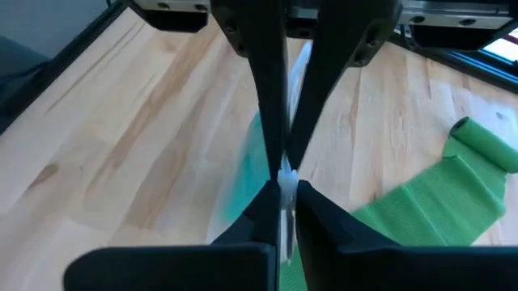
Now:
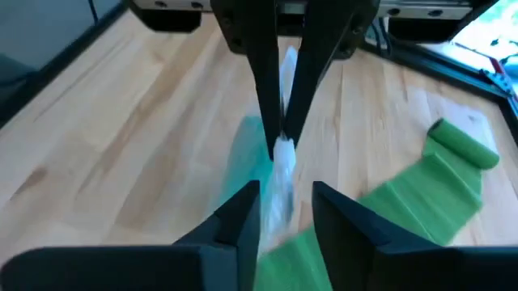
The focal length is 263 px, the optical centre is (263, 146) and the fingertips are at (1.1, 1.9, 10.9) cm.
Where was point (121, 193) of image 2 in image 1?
[131, 190]
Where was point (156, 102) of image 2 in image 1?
[168, 93]
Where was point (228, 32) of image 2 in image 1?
[232, 38]
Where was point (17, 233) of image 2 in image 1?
[29, 230]
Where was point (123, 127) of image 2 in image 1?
[134, 120]
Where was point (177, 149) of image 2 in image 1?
[188, 144]
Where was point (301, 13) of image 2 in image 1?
[314, 18]
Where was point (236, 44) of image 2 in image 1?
[241, 49]
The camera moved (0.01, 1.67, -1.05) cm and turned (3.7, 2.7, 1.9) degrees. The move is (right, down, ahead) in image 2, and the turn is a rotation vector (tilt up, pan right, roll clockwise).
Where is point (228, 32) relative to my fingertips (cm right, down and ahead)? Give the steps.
In image 1: (232, 38)
Lens distortion: small
Without the rotation = (232, 38) rotated by (-3.7, -2.7, -1.9) degrees = (217, 58)
Parallax in y = 58 - 32 = 26 px
Pixels from centre = 58 - 146 = -88 px
Depth = (focal length * move down - pixels from centre * move ahead) / parallax = (263 * 1.67 - (-88) * (-1.05)) / 26 = (439.21 - 92.4) / 26 = 346.81 / 26 = 13.3 cm
Right of the camera = (x - centre x) * depth / focal length = (228 - 263) * 13.3 / 263 = -1.8 cm
Down from the camera = (y - centre y) * depth / focal length = (32 - 146) * 13.3 / 263 = -5.8 cm
From the fingertips = (right, down, depth) - fingertips = (-1.8, -5.8, 13.3) - (1.1, 1.9, 10.9) = (-2.9, -7.7, 2.4) cm
Between the fingers? no
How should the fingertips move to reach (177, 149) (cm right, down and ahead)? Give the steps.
In image 1: (188, 144)
Lens distortion: small
Without the rotation = (188, 144) rotated by (-3.7, -2.7, -1.9) degrees = (175, 164)
Parallax in y = 164 - 149 = 15 px
Pixels from centre = 164 - 146 = 18 px
Depth = (focal length * move down - pixels from centre * move ahead) / parallax = (263 * 1.67 - 18 * (-1.05)) / 15 = (439.21 - (-18.9)) / 15 = 458.11 / 15 = 30.5 cm
Right of the camera = (x - centre x) * depth / focal length = (177 - 263) * 30.5 / 263 = -10.0 cm
Down from the camera = (y - centre y) * depth / focal length = (149 - 146) * 30.5 / 263 = 0.3 cm
From the fingertips = (right, down, depth) - fingertips = (-10.0, 0.3, 30.5) - (1.1, 1.9, 10.9) = (-11.1, -1.6, 19.6) cm
Between the fingers? no
